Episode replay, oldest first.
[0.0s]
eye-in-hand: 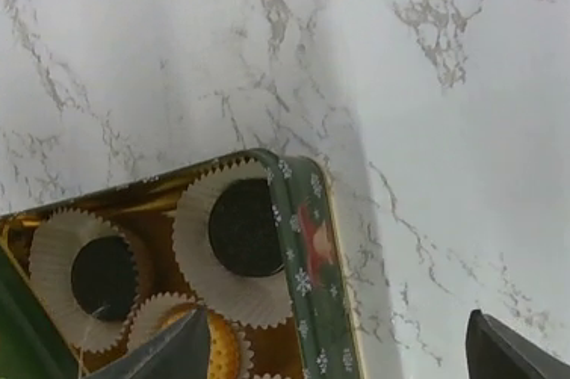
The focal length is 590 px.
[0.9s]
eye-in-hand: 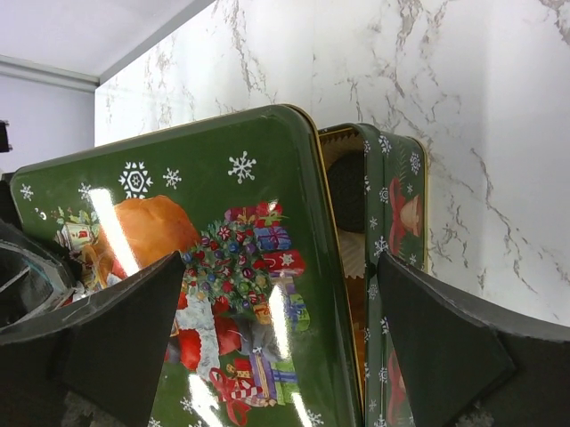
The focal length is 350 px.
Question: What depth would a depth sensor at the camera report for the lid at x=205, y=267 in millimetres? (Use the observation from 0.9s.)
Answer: Around 150 mm.

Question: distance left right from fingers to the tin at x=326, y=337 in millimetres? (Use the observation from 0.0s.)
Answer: Best guess: 5 mm left.

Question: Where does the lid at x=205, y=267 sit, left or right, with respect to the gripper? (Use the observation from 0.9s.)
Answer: Left for the lid at x=205, y=267.

